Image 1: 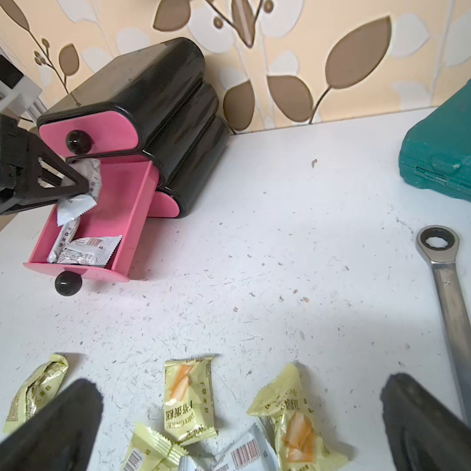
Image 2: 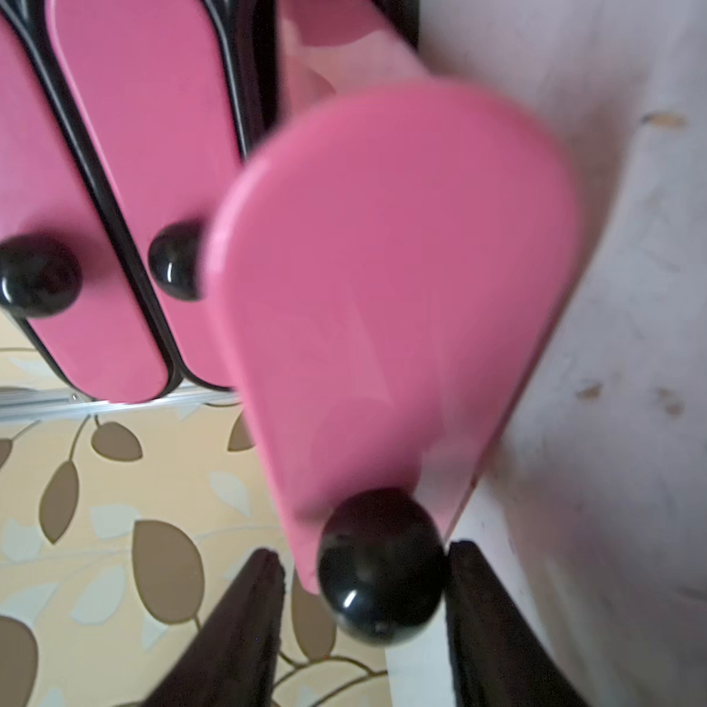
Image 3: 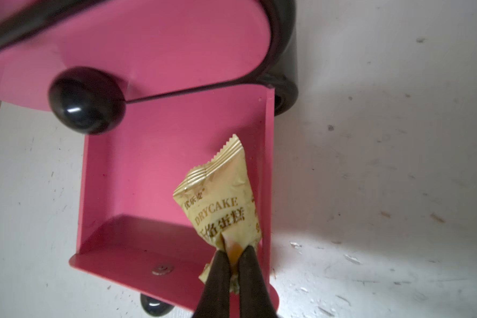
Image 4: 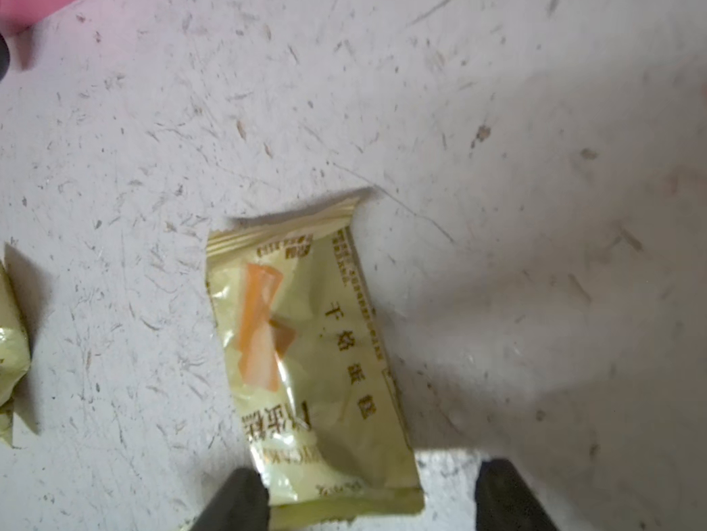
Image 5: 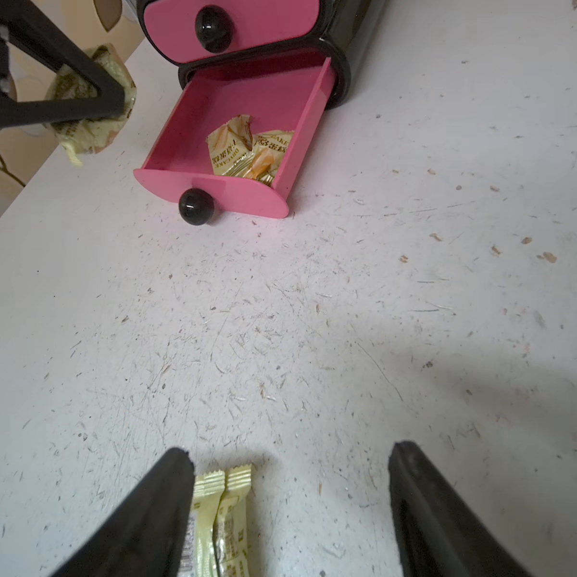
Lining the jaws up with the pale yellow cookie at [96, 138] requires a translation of 12.6 cm to the left and 7.2 cm up.
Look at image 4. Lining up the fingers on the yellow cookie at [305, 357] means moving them 1.4 cm to the left and 1.3 cm up.
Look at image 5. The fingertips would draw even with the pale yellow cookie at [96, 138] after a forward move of 16.7 cm.
